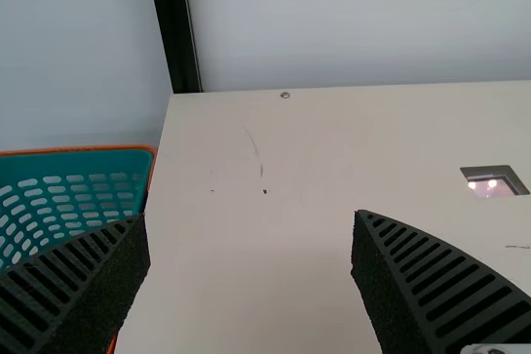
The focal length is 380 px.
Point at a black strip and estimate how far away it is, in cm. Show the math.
Location: (166, 6)
Edge pixels: (164, 44), (192, 38)
Apparent size = sqrt((192 - 164)^2 + (44 - 38)^2) = 29 px
Physical size: about 3.9 cm
Depth = focal length * physical size / apparent size = 380 * 3.9 / 29 = 51.1 cm
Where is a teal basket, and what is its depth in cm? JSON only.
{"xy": [26, 201], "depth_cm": 57.4}
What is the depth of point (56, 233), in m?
0.631
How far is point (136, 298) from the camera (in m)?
0.333
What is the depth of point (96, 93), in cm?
59.7
